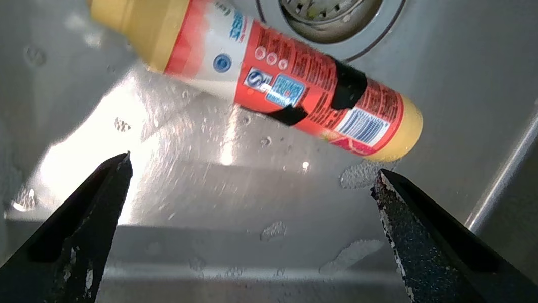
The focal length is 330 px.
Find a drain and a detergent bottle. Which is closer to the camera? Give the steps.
Drain: at (333, 20), depth ≈ 26.2 cm
Detergent bottle: at (283, 86), depth ≈ 20.4 cm
Comparison: 20.4 < 26.2
Closer: detergent bottle
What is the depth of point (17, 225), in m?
0.277
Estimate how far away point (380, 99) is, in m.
0.225
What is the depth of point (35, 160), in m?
0.262
